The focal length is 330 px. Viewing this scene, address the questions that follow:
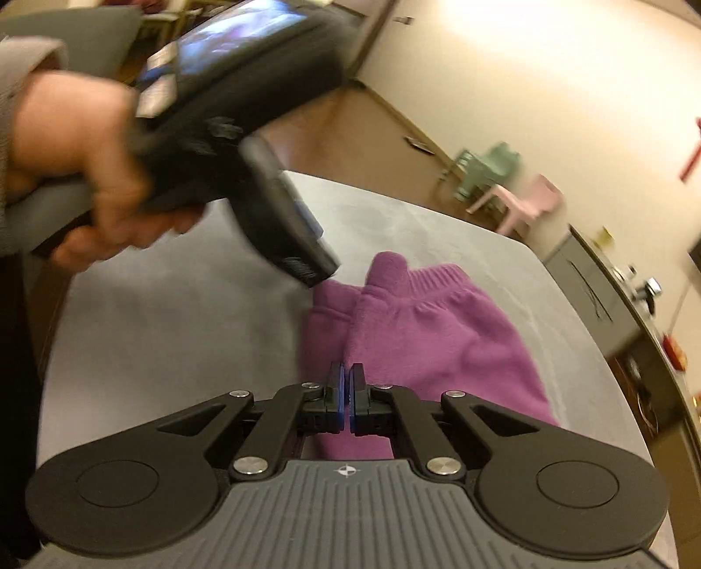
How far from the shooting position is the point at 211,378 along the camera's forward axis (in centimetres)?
19.7

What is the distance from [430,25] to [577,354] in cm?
403.2

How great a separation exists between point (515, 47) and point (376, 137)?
1.508 metres

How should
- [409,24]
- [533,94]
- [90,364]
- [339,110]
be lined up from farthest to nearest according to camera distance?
1. [409,24]
2. [339,110]
3. [533,94]
4. [90,364]

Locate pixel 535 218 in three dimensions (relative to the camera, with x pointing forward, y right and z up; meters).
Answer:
(1.767, 1.161, 0.476)

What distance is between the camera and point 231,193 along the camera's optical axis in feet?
0.449

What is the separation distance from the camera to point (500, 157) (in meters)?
2.043

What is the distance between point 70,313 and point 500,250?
61.4cm

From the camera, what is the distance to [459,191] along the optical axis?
2097mm

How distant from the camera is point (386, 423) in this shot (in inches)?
3.49

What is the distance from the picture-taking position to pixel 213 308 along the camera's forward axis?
232 millimetres

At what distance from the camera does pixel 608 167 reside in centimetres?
137.0

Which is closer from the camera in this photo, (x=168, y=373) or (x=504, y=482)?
(x=504, y=482)

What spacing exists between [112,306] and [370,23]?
5283 mm

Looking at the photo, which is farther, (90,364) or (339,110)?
(339,110)

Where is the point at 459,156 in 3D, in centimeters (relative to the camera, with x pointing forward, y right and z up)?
(211.2, 79.3, 99.7)

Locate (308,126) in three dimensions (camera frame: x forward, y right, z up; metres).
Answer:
(1.969, -0.274, 1.128)

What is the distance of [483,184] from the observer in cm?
203.4

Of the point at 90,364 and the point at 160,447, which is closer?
the point at 160,447

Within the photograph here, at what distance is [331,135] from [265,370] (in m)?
2.114

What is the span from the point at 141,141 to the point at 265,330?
0.540 ft

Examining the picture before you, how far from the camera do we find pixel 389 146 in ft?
7.615

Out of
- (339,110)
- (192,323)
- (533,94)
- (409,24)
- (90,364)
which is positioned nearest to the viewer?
(90,364)
